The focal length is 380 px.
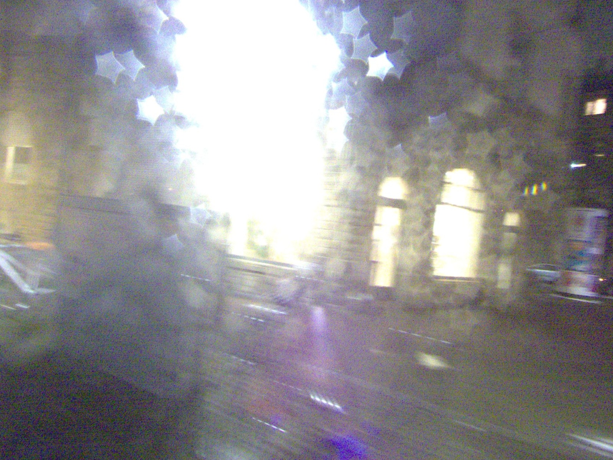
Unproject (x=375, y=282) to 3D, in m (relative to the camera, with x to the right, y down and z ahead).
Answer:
(1.38, 1.02, 7.65)

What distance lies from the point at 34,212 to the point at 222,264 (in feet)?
30.8

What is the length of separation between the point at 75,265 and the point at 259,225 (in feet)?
18.8

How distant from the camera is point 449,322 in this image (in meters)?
7.49

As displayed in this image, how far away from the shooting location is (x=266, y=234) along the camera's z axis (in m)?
8.87

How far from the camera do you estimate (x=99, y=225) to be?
3352 millimetres

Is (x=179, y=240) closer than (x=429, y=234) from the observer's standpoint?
Yes

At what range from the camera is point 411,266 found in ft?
27.8

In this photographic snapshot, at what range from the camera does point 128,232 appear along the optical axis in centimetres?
323

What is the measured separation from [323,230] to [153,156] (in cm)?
482

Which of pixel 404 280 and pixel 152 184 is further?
pixel 152 184

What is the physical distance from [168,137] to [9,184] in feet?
16.8

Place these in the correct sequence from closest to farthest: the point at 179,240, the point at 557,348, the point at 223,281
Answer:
1. the point at 179,240
2. the point at 223,281
3. the point at 557,348

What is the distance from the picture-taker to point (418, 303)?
341 inches

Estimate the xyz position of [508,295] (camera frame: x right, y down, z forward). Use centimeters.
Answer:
(627, 197, 1200)

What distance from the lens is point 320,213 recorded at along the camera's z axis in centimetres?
731

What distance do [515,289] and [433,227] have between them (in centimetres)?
510

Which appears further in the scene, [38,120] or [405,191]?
[38,120]

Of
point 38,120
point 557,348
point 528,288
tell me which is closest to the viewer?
point 557,348

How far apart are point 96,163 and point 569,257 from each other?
18.3m

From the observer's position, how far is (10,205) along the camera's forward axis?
1011cm

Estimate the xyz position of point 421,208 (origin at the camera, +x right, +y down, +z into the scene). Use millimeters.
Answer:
(2560, -452, 8566)

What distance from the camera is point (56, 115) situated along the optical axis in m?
9.93
